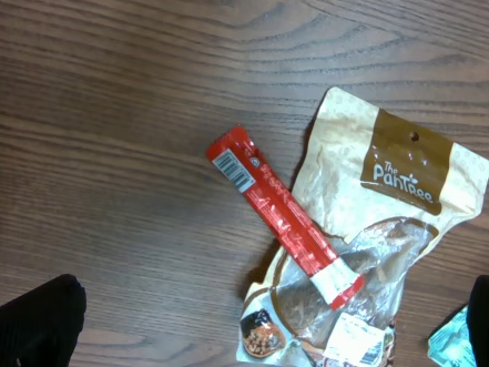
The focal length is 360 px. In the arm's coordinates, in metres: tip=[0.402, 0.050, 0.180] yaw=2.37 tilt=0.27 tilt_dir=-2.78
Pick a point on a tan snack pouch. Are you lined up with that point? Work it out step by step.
Tan snack pouch: at (386, 172)
Where the gripper would land: (242, 163)
Offset right in the picture ≈ 0.106 m
Offset up in the picture ≈ -0.006 m
Picture right, in the arm's axes = (cos(yaw), sin(yaw)) = (cos(2.37), sin(2.37)) = (-0.717, 0.697)
Picture up, in the arm's axes = (-sin(yaw), cos(yaw)) = (-0.697, -0.717)
Move = offset right × picture right + offset up × picture up = 0.106 × (-0.717, 0.697) + (-0.006) × (-0.697, -0.717) = (-0.072, 0.078) m
Target = tip + move = (0.402, 0.050) + (-0.072, 0.078) = (0.330, 0.128) m
Length of the move = √((-0.072)² + 0.078²) = 0.106 m
Lined up (within 0.02 m)? 0.106 ≥ 0.02, so no
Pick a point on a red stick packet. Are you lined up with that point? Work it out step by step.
Red stick packet: at (233, 154)
Where the gripper would land: (242, 163)
Offset right in the picture ≈ -0.007 m
Offset up in the picture ≈ 0.006 m
Picture right, in the arm's axes = (cos(yaw), sin(yaw)) = (cos(2.37), sin(2.37)) = (-0.717, 0.697)
Picture up, in the arm's axes = (-sin(yaw), cos(yaw)) = (-0.697, -0.717)
Move = offset right × picture right + offset up × picture up = -0.007 × (-0.717, 0.697) + 0.006 × (-0.697, -0.717) = (0.001, -0.009) m
Target = tip + move = (0.402, 0.050) + (0.001, -0.009) = (0.403, 0.041) m
Length of the move = √(0.001² + (-0.009)²) = 0.009 m
Lined up (within 0.02 m)? 0.009 < 0.02, so yes
